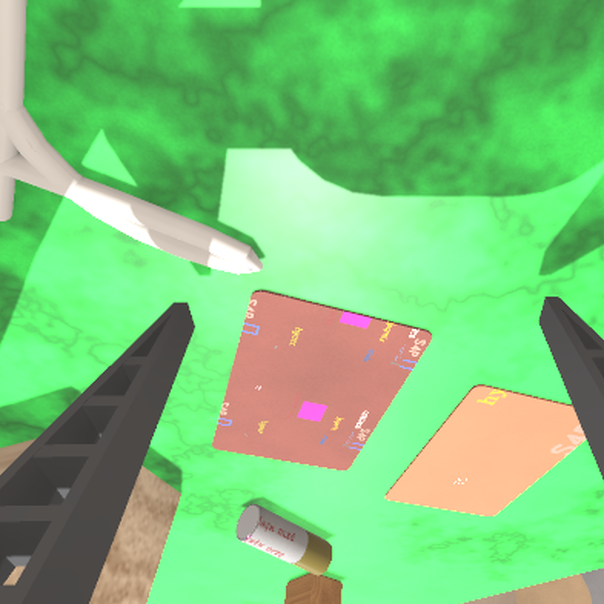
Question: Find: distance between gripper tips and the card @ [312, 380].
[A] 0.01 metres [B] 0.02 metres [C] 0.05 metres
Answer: [C] 0.05 metres

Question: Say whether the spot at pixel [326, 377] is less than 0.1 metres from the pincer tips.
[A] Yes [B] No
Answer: [A] Yes

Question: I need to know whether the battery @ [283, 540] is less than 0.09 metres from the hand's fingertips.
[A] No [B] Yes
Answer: [A] No

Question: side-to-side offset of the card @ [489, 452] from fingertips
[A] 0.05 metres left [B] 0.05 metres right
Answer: [B] 0.05 metres right

